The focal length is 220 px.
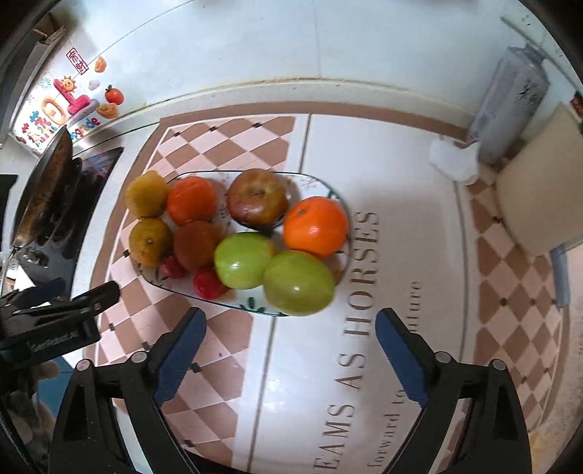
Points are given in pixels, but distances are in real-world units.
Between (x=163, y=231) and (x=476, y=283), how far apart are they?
0.386 metres

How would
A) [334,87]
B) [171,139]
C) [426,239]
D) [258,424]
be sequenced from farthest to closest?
1. [171,139]
2. [334,87]
3. [426,239]
4. [258,424]

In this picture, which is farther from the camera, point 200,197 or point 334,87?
point 334,87

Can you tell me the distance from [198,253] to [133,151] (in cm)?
36.5

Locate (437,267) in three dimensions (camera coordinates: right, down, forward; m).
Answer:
(0.173, 0.023, 0.222)

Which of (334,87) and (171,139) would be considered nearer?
(334,87)

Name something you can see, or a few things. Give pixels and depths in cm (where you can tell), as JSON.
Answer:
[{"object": "plastic bottle", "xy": [510, 106]}, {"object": "patterned plate", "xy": [251, 305], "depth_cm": 21.3}, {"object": "beige box", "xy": [539, 197]}, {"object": "white wad", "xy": [454, 159], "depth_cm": 24.8}]

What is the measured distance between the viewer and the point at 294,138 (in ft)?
1.001

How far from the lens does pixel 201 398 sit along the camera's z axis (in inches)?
8.20

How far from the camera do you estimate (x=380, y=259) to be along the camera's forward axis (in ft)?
0.772

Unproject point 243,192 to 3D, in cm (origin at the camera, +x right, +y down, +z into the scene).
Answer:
(-4.4, -5.3, 20.9)

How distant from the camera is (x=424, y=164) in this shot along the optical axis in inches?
10.47

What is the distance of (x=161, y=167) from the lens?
32.9cm

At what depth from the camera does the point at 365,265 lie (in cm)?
23.5

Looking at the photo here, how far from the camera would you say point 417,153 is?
273mm

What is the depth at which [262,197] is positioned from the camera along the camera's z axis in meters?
0.206

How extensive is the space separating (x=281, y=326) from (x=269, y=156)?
22.4 centimetres

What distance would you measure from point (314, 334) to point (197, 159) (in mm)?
306
